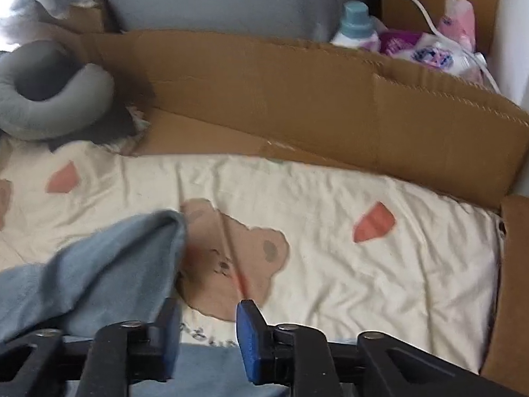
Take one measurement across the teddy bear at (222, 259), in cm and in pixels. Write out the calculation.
Physical size: about 15.5 cm
Edges: (199, 312), (239, 221)
Size in the image = sqrt((239 - 199)^2 + (312 - 221)^2) = 99 px
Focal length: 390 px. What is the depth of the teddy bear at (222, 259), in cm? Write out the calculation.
Distance = focal length * physical size / size in the image = 390 * 15.5 / 99 = 61.1 cm
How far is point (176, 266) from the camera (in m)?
0.539
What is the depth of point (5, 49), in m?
0.798
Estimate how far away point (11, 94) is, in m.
0.722
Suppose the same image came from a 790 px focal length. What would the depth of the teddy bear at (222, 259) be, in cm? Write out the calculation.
Distance = focal length * physical size / size in the image = 790 * 15.5 / 99 = 123.7 cm
